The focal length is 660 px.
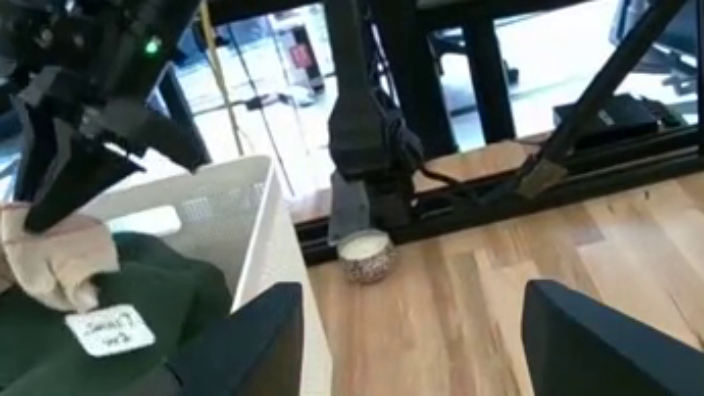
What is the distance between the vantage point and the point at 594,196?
769 mm

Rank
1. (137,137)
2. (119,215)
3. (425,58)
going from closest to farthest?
(137,137) < (119,215) < (425,58)

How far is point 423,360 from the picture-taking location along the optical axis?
620 millimetres

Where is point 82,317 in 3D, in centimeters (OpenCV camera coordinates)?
(-18.1, 8.0, 43.9)

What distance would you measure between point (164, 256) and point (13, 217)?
14.3 cm

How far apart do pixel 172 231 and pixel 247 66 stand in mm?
2944

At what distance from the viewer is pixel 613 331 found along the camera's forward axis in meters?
0.08

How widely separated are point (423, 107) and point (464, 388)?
606 mm

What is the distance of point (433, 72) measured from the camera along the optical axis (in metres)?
1.06

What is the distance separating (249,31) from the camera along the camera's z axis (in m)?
3.43

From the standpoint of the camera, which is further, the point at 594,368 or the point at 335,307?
the point at 335,307

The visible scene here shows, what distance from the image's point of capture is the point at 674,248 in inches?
25.89

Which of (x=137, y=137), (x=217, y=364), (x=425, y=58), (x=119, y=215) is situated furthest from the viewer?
(x=425, y=58)

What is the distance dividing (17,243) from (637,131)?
2.326 feet

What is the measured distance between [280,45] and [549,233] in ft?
9.57

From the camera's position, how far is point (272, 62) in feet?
11.40

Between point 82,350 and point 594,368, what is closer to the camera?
point 594,368

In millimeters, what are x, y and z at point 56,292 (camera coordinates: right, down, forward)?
(-197, 63, 434)

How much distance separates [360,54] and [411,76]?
0.40 m

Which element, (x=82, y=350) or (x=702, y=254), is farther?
(x=702, y=254)

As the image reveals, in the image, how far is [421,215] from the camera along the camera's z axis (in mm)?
800

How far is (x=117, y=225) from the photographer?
23.37 inches

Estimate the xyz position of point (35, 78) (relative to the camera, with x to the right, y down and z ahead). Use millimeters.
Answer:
(-188, -71, 388)
